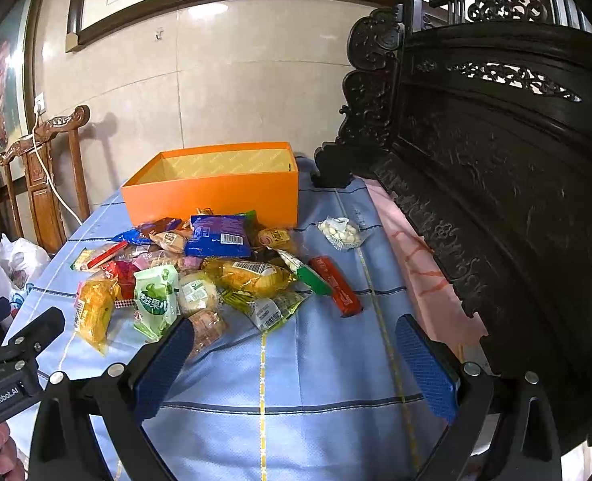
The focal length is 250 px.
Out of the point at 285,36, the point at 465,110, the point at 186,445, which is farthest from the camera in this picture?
the point at 285,36

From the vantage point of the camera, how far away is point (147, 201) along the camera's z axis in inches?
15.31

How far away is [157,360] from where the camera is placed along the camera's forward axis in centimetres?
7.0

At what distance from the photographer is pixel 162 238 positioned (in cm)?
32.1

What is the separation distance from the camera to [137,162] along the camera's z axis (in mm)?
640

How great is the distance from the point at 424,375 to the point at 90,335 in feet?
1.172

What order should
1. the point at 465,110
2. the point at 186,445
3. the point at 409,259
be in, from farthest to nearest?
1. the point at 409,259
2. the point at 465,110
3. the point at 186,445

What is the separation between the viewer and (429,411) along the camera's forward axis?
195mm

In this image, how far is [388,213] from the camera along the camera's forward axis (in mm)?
520

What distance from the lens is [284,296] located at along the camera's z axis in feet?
1.004

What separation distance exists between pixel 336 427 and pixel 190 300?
21.9 cm

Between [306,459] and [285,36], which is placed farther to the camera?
[285,36]

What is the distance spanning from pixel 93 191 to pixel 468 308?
1084 mm

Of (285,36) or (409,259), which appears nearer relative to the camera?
(409,259)

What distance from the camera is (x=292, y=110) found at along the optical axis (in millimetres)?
588

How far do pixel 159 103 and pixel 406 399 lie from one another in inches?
32.39

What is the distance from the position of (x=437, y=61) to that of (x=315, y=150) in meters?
0.369

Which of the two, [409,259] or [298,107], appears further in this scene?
[298,107]

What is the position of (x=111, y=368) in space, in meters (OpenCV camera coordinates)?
(-0.062, 0.043, 0.058)

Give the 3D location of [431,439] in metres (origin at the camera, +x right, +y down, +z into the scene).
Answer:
(0.143, 0.206, 0.167)

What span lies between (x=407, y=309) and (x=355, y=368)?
4.70 inches

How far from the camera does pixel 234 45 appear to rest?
0.471m

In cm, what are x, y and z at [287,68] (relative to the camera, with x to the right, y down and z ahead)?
(-2.1, -43.4, 52.0)
